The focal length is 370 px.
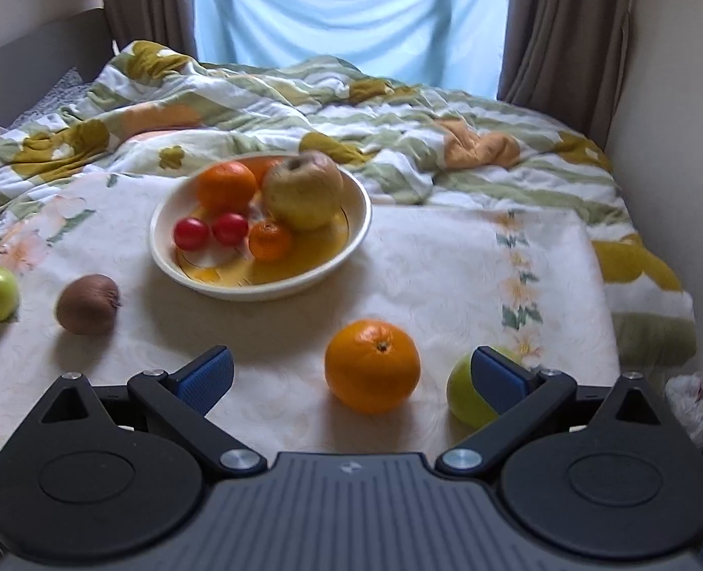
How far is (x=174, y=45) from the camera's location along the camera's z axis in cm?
121.5

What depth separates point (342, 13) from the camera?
1.186 m

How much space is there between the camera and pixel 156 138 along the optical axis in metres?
0.760

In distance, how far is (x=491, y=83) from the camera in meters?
1.280

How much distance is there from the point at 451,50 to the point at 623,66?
0.666 meters

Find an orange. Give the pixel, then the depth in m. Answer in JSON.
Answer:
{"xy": [372, 365], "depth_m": 0.205}

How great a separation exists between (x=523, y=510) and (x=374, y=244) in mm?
298

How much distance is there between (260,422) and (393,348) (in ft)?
0.312

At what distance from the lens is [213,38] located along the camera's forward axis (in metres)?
1.318

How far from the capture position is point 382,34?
4.015 ft

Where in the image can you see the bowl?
(344, 257)

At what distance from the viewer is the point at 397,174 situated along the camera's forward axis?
64.6 cm

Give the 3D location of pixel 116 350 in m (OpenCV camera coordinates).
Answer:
(-0.178, 0.053, 0.246)

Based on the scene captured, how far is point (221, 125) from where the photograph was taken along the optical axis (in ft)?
2.820

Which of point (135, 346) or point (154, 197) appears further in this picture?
point (154, 197)

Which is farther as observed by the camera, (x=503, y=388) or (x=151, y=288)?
(x=151, y=288)

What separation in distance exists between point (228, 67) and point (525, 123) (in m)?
1.064

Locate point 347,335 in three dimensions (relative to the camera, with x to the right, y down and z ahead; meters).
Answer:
(-0.002, 0.029, 0.220)

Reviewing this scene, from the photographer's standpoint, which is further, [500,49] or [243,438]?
[500,49]
